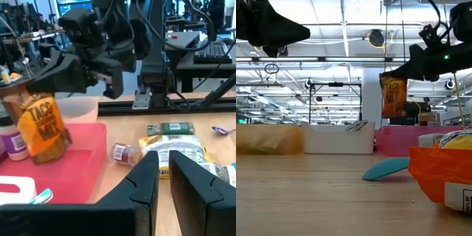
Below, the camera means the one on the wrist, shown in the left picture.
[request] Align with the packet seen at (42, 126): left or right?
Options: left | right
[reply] left
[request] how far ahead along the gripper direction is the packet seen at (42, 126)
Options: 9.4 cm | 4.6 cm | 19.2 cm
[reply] 19.2 cm
